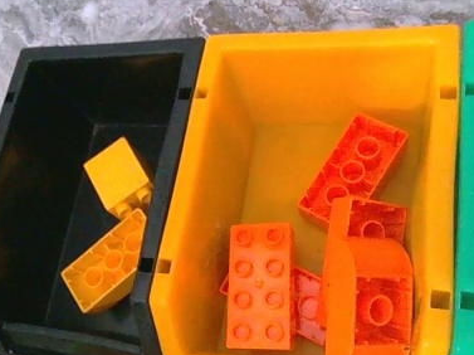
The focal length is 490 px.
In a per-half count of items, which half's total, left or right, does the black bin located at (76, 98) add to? left
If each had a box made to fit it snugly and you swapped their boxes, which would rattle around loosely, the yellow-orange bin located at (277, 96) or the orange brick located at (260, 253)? the orange brick
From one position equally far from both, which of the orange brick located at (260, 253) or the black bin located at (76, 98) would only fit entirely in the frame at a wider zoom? the black bin
